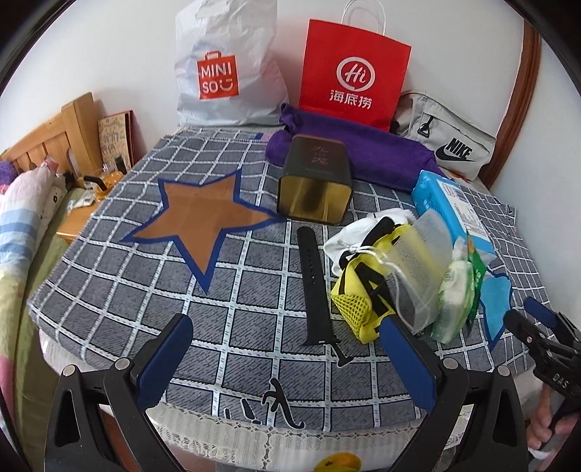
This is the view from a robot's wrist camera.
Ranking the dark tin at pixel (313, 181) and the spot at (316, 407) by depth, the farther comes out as the dark tin at pixel (313, 181).
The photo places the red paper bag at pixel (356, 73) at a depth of 34 cm.
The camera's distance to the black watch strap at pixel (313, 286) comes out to 21 cm.
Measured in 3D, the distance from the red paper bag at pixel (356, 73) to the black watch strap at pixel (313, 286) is 45 cm.
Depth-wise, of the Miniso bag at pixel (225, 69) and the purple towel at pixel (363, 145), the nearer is the Miniso bag.
